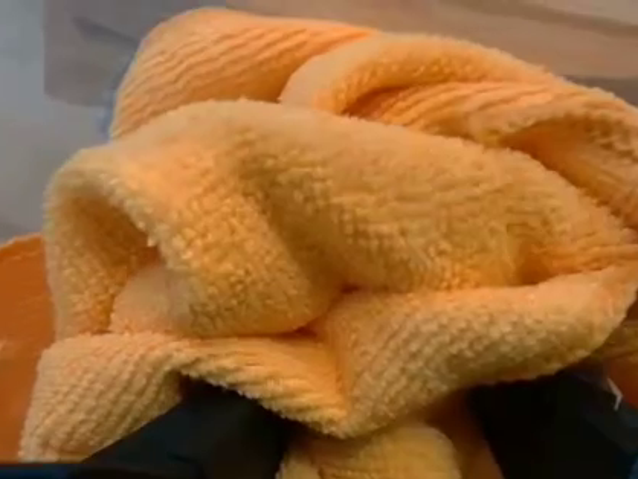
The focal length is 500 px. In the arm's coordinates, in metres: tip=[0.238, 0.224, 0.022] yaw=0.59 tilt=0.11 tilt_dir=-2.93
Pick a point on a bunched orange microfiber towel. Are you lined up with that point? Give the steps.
Bunched orange microfiber towel: at (367, 229)
Where the gripper would land: (393, 360)
Gap right in the picture ≈ -0.005 m
Gap up in the picture ≈ 0.036 m
Picture right, in the arm's axes = (cos(yaw), sin(yaw)) = (cos(0.59), sin(0.59)) = (0.831, 0.556)
Picture up, in the arm's axes = (-sin(yaw), cos(yaw)) = (-0.556, 0.831)
Move = gap right * picture right + gap up * picture up = -0.005 * (0.831, 0.556) + 0.036 * (-0.556, 0.831) = (-0.024, 0.027) m
Goal = tip + move = (0.238, 0.224) + (-0.024, 0.027) = (0.214, 0.251) m
Length of the move = sqrt((-0.024)^2 + 0.027^2) = 0.036 m
Lined up (within 0.02 m)? 0.036 >= 0.02, so no
